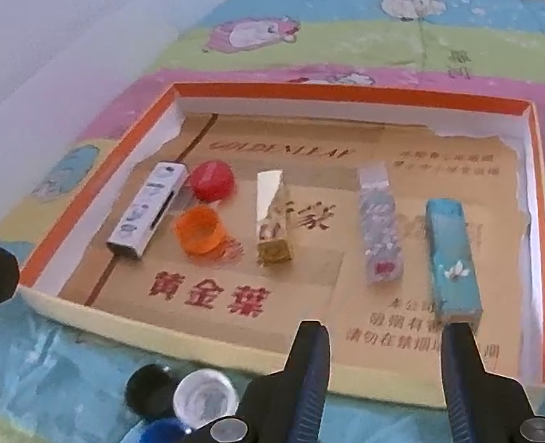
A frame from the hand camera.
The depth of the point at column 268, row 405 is 0.093 metres.
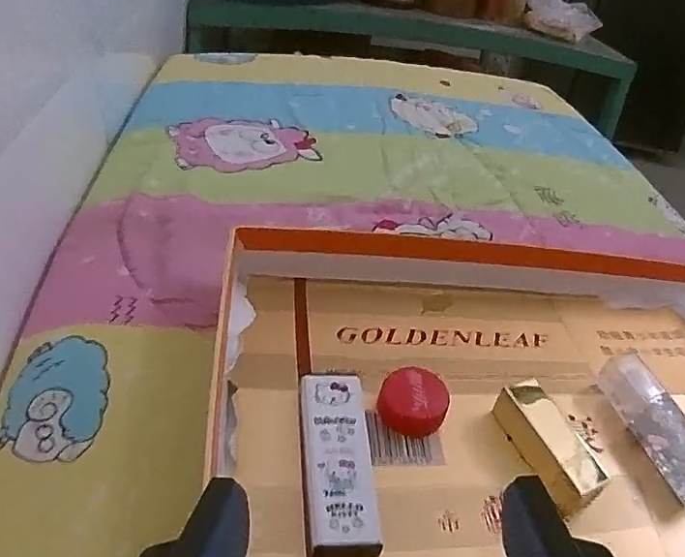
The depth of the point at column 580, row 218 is 0.437 metres.
